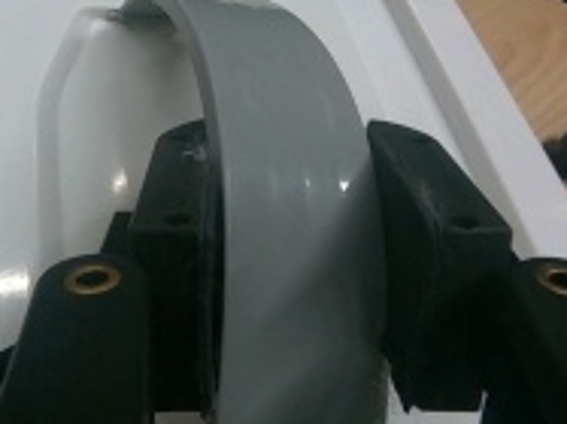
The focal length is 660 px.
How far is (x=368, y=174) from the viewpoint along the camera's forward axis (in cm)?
9.2

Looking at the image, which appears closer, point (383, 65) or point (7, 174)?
point (7, 174)

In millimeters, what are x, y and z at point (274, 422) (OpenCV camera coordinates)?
(-1, 25, 80)

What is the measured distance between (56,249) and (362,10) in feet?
0.369

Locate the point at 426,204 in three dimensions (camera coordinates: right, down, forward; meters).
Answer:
(0.017, -0.001, 0.080)

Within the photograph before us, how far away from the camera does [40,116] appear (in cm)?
13.9

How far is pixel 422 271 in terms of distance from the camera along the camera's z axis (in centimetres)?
7.8

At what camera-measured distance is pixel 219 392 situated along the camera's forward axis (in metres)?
0.078

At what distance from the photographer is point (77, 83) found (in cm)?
14.9

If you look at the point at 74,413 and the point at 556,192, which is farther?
the point at 556,192

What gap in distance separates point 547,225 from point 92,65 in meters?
0.110

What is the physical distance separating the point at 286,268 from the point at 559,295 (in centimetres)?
3.0

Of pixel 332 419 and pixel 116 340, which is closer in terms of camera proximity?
pixel 116 340

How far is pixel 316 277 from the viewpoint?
3.31 inches

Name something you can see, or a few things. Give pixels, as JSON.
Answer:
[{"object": "grey handle", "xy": [277, 186]}]

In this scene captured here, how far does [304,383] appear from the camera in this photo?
0.082 m

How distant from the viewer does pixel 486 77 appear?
0.177 meters
